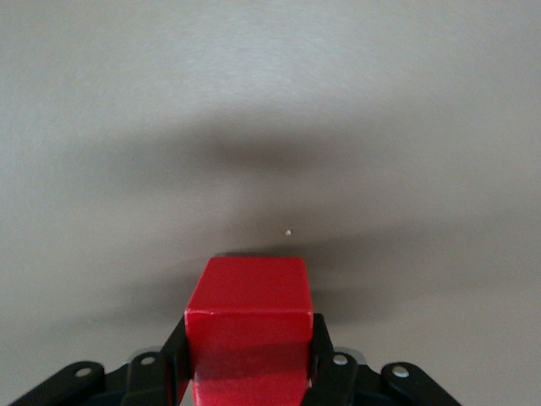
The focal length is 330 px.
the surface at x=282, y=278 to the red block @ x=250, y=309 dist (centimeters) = 3
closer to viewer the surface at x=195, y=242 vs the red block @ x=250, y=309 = red block @ x=250, y=309
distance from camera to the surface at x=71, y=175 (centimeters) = 16
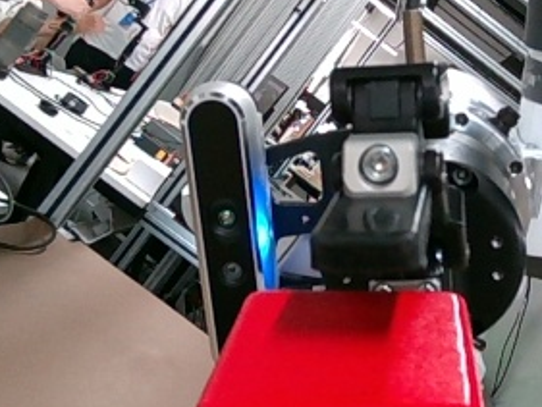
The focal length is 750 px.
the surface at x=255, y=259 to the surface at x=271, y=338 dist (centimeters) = 4
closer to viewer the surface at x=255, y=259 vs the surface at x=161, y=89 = surface at x=255, y=259
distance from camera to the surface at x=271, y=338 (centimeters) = 15
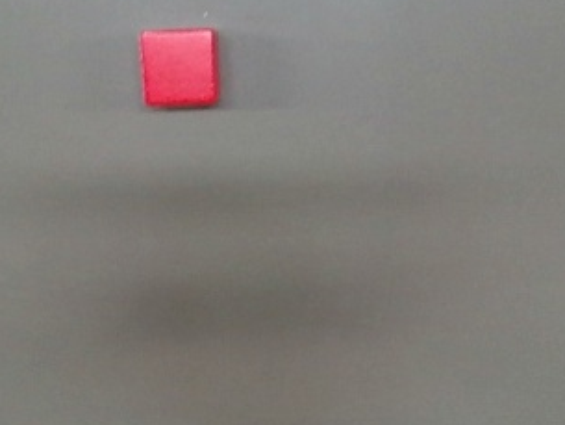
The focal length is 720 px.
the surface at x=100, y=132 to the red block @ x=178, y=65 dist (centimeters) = 9
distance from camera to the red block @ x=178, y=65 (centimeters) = 48
